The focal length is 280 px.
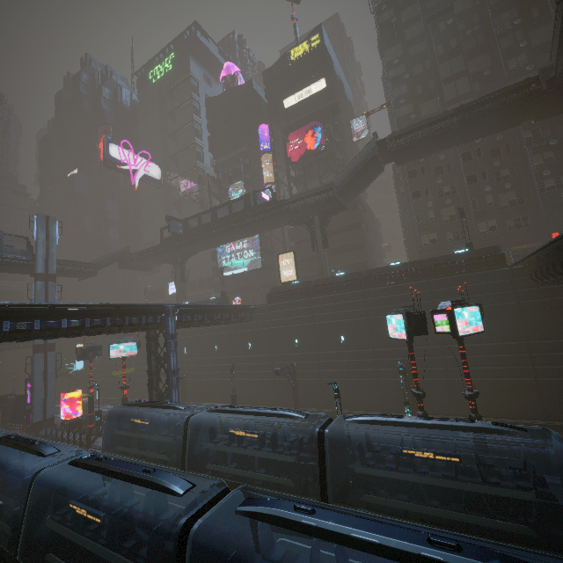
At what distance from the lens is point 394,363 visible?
1058 inches

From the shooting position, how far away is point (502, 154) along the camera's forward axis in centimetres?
3322

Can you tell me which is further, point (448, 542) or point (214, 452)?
point (214, 452)

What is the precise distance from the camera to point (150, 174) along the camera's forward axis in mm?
68062

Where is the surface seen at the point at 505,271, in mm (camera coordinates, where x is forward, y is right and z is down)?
(23203, 18454, -834)

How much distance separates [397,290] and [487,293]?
7.14 meters

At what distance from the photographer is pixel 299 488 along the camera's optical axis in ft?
45.5

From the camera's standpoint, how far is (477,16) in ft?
117

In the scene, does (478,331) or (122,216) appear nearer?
(478,331)

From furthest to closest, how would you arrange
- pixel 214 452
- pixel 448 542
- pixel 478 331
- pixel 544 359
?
pixel 544 359 → pixel 214 452 → pixel 478 331 → pixel 448 542

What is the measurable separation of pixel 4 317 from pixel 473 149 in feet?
149

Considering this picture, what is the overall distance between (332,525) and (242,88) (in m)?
64.2

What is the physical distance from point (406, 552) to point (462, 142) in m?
35.8

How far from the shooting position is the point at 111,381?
49562mm

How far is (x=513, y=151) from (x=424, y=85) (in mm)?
14710

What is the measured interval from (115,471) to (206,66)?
9205cm

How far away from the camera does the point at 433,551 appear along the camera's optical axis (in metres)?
4.92

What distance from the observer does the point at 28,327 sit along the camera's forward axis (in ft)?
52.5

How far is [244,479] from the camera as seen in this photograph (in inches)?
564

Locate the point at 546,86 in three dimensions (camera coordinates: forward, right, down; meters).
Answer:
(22.83, 21.51, -15.80)

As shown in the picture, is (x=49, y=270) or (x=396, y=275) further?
(x=49, y=270)

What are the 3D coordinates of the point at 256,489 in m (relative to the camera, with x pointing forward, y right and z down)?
(13.13, -1.17, 9.71)

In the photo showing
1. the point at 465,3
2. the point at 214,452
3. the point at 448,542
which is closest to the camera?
the point at 448,542
